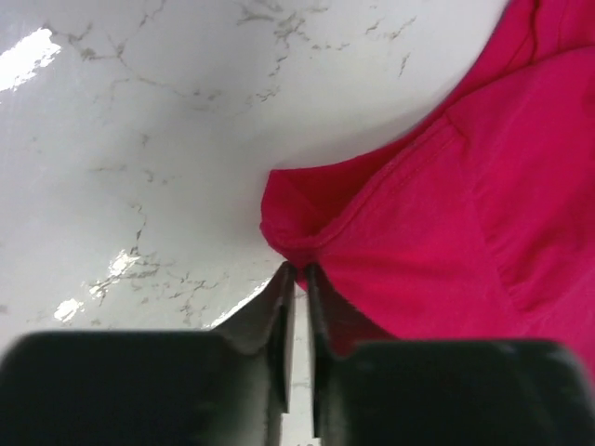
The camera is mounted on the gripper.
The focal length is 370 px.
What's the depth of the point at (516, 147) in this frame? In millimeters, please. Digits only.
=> 189
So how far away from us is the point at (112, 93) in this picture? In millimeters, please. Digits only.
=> 112
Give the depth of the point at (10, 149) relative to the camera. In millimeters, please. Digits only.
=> 107
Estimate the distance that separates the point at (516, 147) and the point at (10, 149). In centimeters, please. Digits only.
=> 21.6
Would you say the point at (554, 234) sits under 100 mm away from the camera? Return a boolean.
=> false
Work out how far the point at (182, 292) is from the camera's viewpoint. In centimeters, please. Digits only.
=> 15.2
